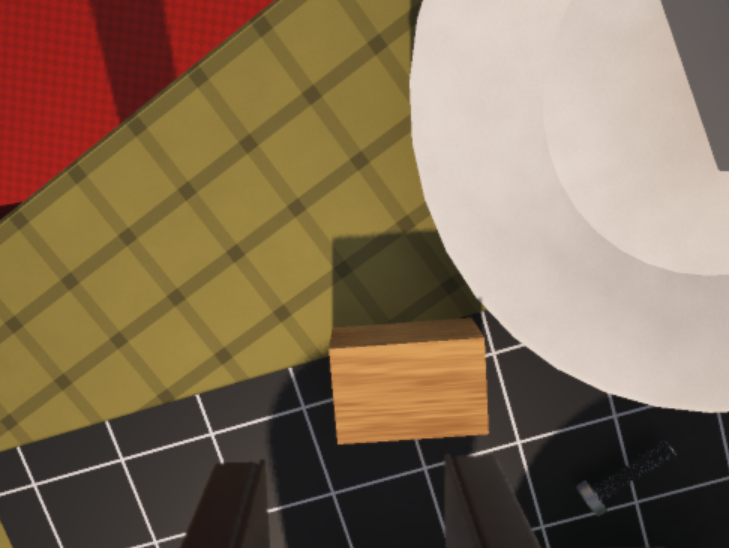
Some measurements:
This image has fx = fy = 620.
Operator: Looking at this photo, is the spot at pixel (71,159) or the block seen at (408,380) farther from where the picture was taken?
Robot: The spot at pixel (71,159).
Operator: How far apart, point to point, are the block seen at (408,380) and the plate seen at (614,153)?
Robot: About 5.0 inches.
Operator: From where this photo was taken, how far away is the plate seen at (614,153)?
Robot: About 10.2 inches.
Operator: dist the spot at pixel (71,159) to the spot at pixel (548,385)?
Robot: About 33.5 inches.
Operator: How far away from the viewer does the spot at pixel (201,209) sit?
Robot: About 10.5 inches.
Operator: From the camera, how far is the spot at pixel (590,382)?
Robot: About 10.4 inches.
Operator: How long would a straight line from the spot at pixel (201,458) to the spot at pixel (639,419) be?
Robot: About 8.0 inches.
